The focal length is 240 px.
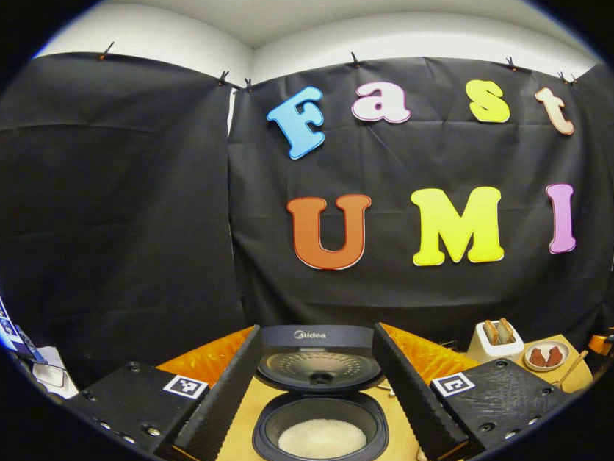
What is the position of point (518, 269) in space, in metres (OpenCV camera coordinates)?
(0.749, 0.163, 0.569)

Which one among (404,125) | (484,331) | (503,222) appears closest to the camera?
(484,331)

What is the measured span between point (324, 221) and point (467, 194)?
21.25 inches

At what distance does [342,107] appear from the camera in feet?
2.707

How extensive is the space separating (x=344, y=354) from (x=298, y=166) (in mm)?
813

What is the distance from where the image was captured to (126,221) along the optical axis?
609 millimetres

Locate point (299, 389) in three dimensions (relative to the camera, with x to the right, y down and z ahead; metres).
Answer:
(-0.020, 0.323, 0.331)

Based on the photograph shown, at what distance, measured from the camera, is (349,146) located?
0.826 metres

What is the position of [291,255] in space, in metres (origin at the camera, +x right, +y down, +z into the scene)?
(-0.060, 0.111, 0.913)

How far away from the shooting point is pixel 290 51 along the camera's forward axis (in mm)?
1112

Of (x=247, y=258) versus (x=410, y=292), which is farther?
(x=247, y=258)

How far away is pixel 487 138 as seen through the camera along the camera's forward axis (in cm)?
60.6

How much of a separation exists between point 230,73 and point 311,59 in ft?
1.508

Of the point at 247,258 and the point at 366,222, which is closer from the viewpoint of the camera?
the point at 366,222

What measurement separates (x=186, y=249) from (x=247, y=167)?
460 mm

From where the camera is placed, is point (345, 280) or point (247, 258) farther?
point (247, 258)

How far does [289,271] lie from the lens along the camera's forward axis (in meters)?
0.909

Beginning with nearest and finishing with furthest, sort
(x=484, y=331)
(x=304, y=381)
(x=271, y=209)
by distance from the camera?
1. (x=304, y=381)
2. (x=484, y=331)
3. (x=271, y=209)

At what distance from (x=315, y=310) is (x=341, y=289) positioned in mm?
143

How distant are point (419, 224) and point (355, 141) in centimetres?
42.0

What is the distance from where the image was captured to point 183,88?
0.701 meters

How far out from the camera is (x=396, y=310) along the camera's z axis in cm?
73.7

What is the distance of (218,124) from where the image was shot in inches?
35.03
